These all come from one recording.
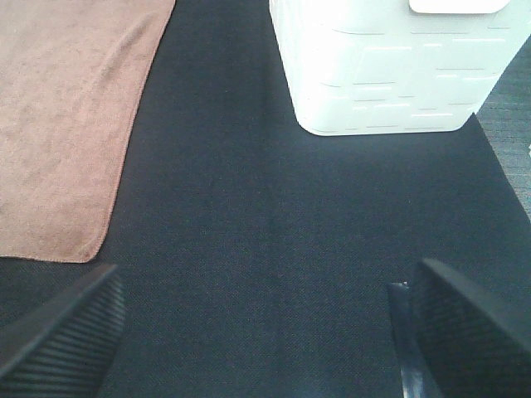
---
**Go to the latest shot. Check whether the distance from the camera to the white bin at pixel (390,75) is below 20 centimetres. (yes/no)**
No.

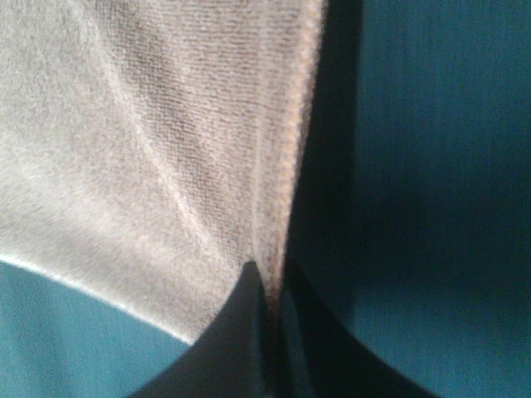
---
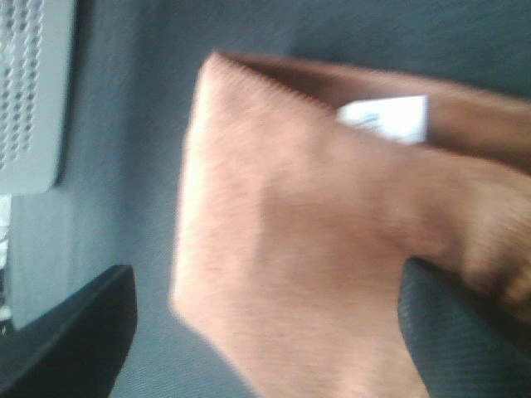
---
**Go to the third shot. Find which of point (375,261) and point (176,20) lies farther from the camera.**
point (176,20)

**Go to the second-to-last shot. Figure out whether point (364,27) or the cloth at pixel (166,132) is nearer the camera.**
point (364,27)

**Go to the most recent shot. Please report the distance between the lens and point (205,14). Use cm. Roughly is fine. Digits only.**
23

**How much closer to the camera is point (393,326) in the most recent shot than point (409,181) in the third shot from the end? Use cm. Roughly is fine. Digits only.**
32

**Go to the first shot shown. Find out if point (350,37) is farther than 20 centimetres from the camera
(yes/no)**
Yes.

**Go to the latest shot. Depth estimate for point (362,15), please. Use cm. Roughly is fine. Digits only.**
15

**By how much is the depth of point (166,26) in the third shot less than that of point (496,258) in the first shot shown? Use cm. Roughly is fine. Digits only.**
14

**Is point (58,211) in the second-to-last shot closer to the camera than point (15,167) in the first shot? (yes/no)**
Yes.

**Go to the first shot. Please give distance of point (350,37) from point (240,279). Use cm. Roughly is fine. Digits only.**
24

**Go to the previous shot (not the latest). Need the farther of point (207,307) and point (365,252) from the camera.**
point (207,307)

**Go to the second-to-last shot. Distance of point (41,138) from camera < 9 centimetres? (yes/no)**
No.

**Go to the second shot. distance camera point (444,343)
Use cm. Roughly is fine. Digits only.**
12

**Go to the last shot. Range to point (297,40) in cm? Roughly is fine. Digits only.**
18

